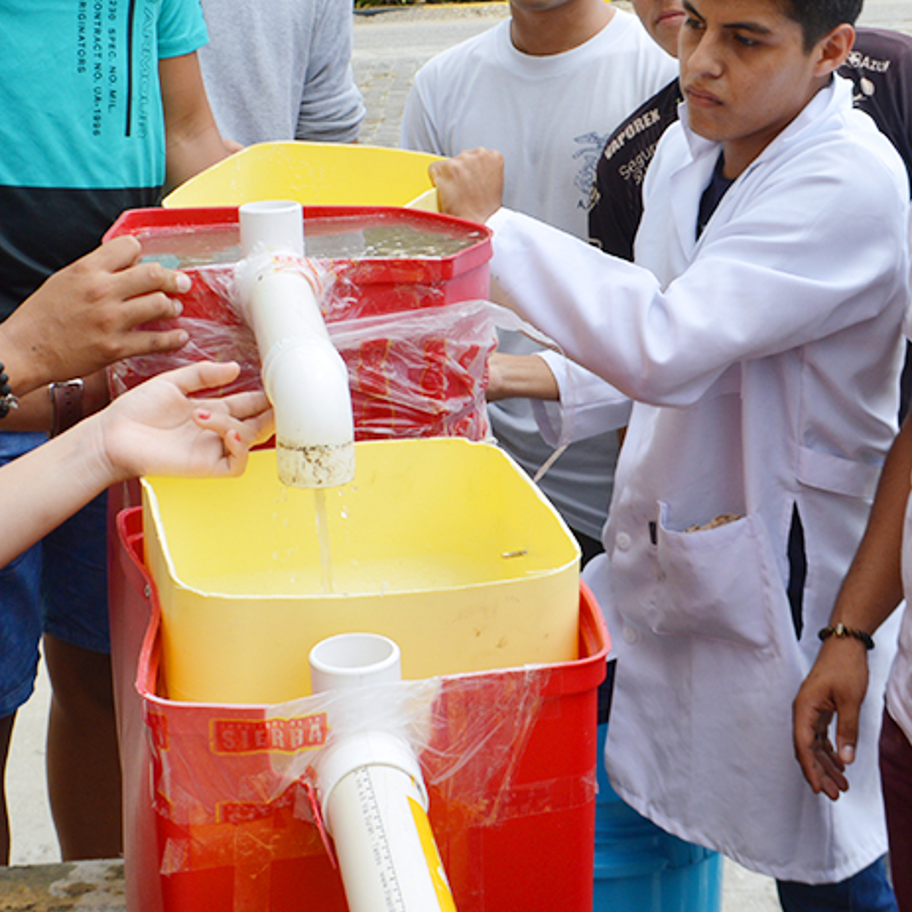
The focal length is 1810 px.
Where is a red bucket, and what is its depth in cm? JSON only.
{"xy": [357, 308], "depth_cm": 112.4}
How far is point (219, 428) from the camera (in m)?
1.085
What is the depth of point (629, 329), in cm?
140.0
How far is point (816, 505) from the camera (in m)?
1.540
